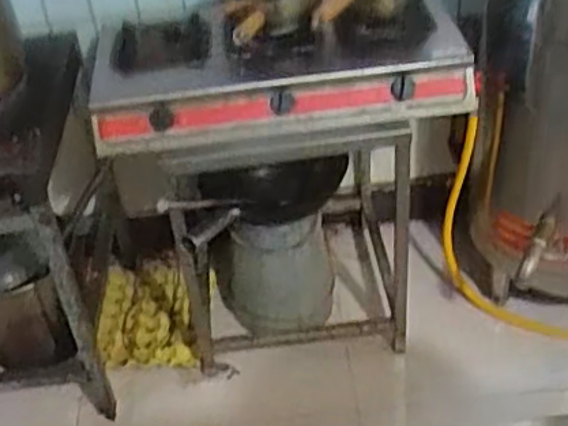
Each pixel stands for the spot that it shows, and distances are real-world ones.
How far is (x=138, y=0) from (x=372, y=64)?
0.596 metres

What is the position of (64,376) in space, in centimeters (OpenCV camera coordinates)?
(-45.9, 34.1, 165.8)

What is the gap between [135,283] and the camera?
1937 millimetres

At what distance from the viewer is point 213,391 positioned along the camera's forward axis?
1.790 m

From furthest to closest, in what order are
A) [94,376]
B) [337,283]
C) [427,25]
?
[337,283] → [94,376] → [427,25]

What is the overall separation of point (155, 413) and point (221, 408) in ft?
0.516

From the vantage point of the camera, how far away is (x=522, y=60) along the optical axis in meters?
1.502

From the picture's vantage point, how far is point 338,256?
2.019 metres

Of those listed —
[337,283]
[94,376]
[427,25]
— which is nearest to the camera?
[427,25]

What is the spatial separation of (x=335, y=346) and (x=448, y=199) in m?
0.488

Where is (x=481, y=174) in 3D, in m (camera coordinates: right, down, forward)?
(0.464, -0.090, 1.870)

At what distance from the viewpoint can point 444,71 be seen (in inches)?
54.72

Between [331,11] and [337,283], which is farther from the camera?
[337,283]

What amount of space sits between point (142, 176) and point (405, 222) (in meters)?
0.690

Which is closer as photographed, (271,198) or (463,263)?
(271,198)

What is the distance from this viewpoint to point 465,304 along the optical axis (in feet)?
6.253

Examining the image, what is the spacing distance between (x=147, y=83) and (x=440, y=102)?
534 mm

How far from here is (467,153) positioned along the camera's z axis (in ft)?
5.938

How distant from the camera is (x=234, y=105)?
143.8 cm

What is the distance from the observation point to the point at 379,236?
2087mm

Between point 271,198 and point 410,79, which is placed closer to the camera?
point 410,79

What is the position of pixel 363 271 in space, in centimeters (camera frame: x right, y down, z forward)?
(20.1, 14.8, 202.9)

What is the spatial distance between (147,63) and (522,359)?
40.54 inches
